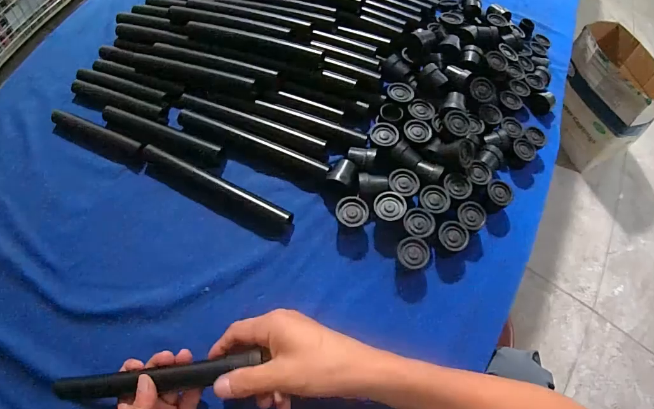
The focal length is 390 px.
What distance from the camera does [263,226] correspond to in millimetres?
439

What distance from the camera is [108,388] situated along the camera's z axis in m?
0.308

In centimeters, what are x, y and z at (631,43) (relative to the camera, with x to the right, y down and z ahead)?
(106.7, -63.8, 100.0)

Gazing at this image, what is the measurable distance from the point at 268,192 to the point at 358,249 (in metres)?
0.124

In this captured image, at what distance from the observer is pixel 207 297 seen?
1.300 ft

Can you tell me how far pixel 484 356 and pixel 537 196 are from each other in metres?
0.230

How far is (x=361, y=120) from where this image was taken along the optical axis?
482mm

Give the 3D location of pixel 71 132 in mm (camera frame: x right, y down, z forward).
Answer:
(-379, -117, 479)

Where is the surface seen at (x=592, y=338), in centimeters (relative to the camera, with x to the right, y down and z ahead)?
(84.7, 40.9, 97.7)

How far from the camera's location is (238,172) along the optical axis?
465 mm

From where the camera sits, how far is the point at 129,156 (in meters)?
0.463

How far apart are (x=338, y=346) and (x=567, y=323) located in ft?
3.495

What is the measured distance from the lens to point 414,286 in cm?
41.5

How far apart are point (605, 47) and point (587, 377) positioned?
1.075 metres

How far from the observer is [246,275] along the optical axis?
41.2 centimetres

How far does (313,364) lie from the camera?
28.1 cm

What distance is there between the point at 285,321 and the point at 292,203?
0.176 meters
